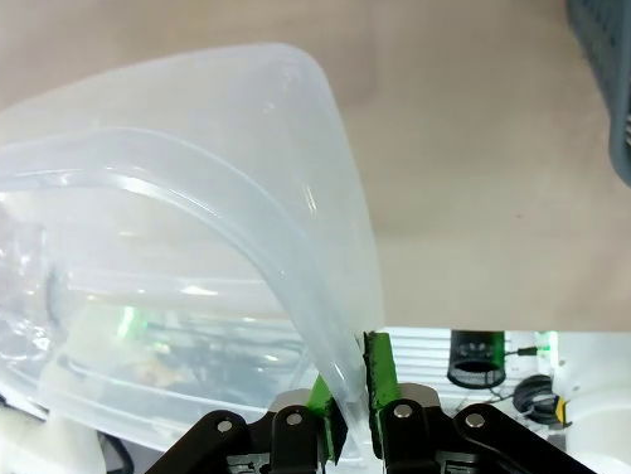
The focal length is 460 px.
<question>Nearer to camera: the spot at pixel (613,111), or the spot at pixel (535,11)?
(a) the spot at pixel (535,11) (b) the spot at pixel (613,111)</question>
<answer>(b) the spot at pixel (613,111)</answer>
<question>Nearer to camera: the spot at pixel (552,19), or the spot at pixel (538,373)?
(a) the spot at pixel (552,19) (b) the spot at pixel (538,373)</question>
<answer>(a) the spot at pixel (552,19)</answer>
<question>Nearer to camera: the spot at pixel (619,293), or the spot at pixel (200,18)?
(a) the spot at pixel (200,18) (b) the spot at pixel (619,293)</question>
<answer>(a) the spot at pixel (200,18)</answer>
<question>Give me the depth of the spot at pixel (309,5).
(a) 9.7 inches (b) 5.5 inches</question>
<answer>(a) 9.7 inches</answer>
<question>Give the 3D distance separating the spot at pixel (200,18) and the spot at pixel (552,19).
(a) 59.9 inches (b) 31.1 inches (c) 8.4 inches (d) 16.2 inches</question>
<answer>(c) 8.4 inches</answer>
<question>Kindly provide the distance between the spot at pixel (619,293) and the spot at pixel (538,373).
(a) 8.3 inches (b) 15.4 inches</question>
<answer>(b) 15.4 inches</answer>
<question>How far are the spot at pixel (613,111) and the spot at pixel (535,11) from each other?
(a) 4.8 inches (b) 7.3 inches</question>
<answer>(a) 4.8 inches</answer>
